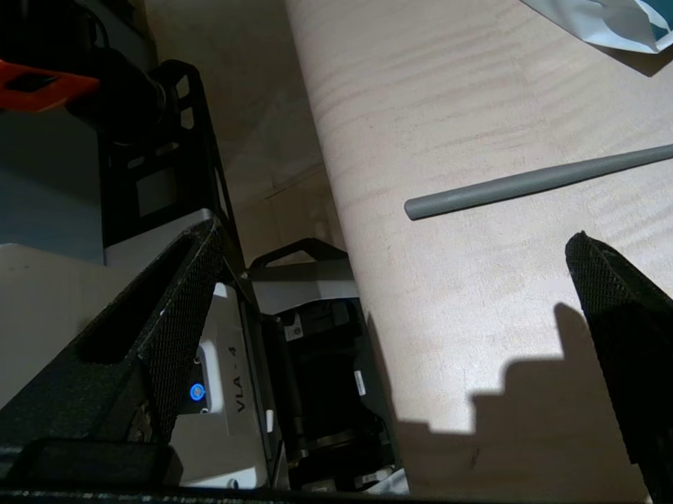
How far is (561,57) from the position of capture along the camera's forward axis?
0.237 meters

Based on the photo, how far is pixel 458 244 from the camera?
0.232m

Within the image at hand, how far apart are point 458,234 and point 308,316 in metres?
0.683

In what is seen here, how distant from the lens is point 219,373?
40.1cm

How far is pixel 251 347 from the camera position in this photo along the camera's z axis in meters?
0.463

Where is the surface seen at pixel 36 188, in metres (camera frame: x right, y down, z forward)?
(-0.606, -0.128, 0.950)

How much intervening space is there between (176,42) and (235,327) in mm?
1465

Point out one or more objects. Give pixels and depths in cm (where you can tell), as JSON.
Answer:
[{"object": "toothbrush", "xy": [581, 171], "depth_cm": 21.2}, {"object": "printed bag", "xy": [617, 22]}]

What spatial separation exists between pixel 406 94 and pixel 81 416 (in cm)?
24.9

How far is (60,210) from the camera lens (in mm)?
987

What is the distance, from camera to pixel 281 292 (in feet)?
2.954

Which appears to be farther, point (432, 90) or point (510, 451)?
point (432, 90)

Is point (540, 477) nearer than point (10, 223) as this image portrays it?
Yes

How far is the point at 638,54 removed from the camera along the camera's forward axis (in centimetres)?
22.1

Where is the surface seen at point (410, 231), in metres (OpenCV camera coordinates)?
(0.040, -0.011, 0.245)

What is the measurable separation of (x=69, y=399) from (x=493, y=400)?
0.182 m

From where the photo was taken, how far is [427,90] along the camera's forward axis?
265 millimetres

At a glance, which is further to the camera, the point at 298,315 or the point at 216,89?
the point at 216,89
